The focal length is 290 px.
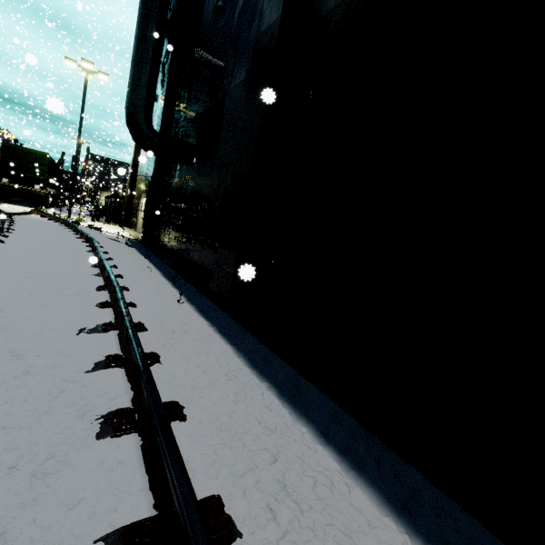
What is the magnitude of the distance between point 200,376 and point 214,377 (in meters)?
0.15

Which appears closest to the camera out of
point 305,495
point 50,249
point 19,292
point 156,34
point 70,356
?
point 305,495

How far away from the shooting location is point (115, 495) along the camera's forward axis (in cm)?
144

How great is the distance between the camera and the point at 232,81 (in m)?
7.48

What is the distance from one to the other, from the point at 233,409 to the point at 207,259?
18.8 feet

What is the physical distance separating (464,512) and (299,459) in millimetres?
1097

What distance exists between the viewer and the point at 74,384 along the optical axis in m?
2.23

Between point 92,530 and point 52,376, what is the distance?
55.0 inches

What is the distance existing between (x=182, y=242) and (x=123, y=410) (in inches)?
332

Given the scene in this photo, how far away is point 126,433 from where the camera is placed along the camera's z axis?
1841 mm

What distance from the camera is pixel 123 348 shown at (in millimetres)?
2885

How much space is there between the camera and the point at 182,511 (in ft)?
4.06

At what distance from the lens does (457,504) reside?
1.93m

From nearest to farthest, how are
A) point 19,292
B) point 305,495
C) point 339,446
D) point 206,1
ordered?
point 305,495
point 339,446
point 19,292
point 206,1

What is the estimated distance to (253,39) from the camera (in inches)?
262

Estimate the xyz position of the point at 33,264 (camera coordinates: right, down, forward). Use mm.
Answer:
(-4436, -141, 5489)

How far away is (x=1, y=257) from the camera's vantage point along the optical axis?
18.0ft

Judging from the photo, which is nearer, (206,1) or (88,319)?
(88,319)

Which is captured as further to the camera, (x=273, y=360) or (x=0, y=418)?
(x=273, y=360)

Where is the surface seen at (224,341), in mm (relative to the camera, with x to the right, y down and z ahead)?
(-628, 920, 3869)

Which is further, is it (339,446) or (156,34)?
(156,34)

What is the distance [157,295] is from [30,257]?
10.1ft

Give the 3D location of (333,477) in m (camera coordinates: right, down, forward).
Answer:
(0.41, 1.36, 1.93)
